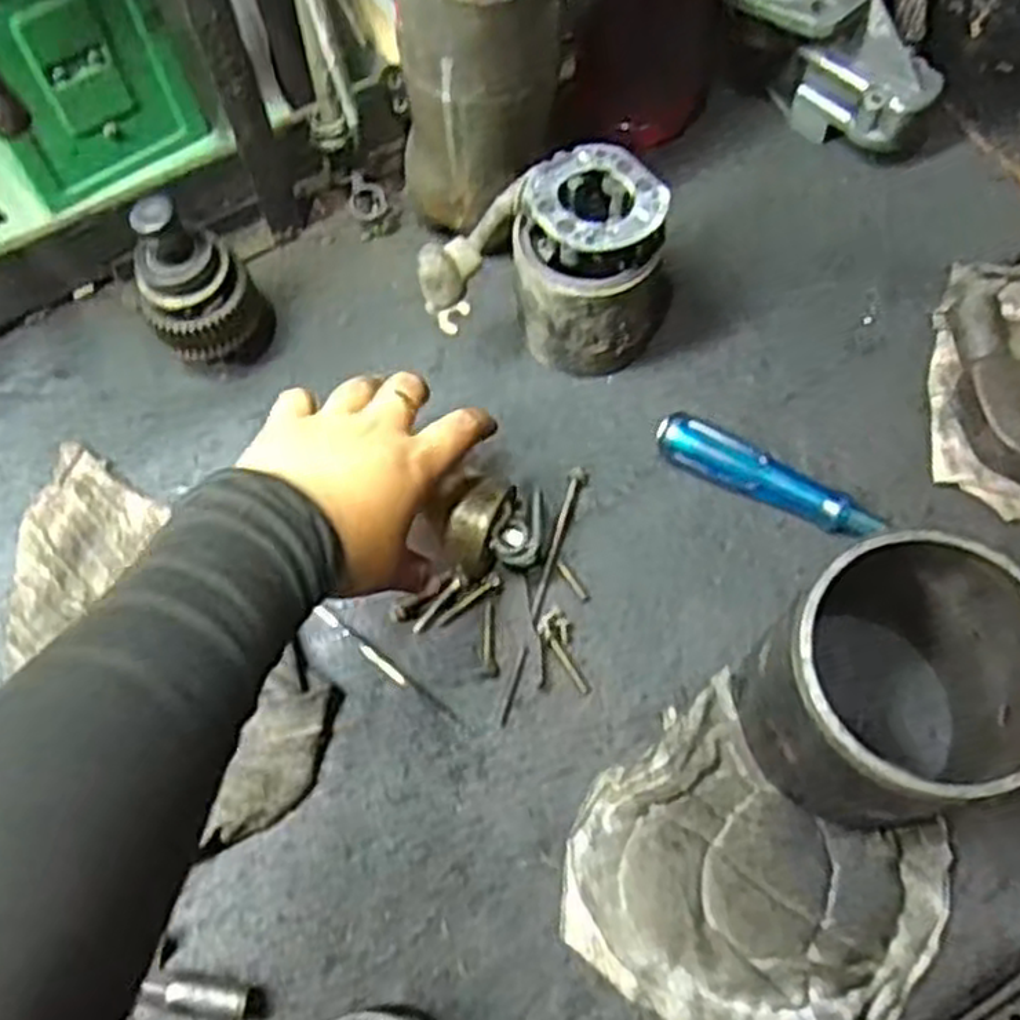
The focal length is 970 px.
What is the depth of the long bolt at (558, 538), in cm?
53.1
